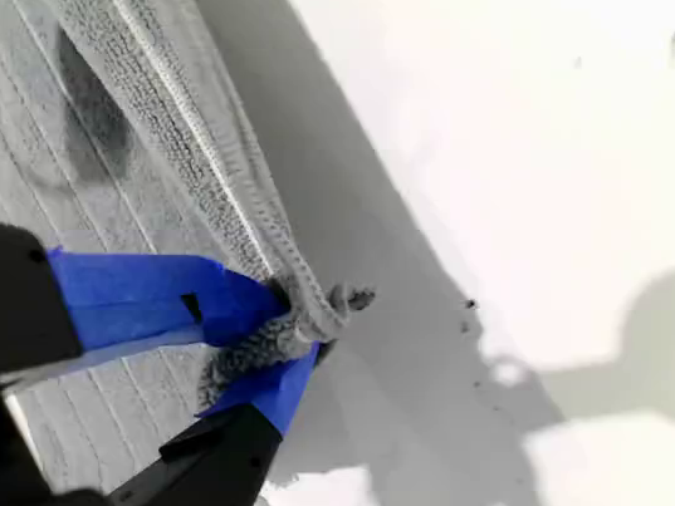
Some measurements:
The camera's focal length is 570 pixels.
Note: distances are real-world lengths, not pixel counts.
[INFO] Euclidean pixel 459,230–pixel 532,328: 3.6 centimeters
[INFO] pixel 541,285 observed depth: 16.0 centimeters
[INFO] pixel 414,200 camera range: 17.0 centimeters
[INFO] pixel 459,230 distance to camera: 16.6 centimeters
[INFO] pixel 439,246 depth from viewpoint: 17.0 centimeters
